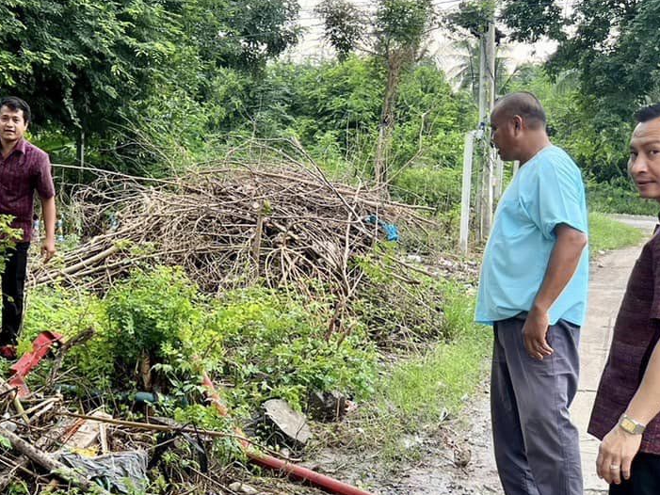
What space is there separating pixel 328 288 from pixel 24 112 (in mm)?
3781

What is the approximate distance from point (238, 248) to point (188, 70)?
10.6 meters

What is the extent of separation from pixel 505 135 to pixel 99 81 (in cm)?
1248

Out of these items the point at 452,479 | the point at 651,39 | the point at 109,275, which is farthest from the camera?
the point at 651,39

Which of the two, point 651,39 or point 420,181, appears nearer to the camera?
point 420,181

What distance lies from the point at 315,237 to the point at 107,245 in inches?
85.6

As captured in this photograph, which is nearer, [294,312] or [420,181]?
[294,312]

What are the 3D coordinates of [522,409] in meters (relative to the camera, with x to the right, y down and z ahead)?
(0.83, 0.72, 4.11)

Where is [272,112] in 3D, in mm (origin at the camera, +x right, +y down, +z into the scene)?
(-1642, -3733, 25676)

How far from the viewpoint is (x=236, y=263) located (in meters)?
8.89

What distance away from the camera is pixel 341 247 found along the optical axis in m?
9.58

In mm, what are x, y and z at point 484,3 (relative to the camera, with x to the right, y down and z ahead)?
(2741, -4421, 17591)

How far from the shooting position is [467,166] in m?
13.9

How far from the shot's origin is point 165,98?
1762cm

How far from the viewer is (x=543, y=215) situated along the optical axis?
4061mm

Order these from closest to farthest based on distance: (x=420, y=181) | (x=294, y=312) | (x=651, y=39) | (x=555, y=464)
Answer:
1. (x=555, y=464)
2. (x=294, y=312)
3. (x=420, y=181)
4. (x=651, y=39)

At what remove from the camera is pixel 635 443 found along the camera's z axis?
2771 millimetres

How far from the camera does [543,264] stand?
4.14 m

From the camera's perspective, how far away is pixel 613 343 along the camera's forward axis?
10.1 ft

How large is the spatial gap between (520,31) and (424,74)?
8.28 metres

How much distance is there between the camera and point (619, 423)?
112 inches

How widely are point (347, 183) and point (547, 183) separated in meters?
7.76

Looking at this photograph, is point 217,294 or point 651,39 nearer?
point 217,294
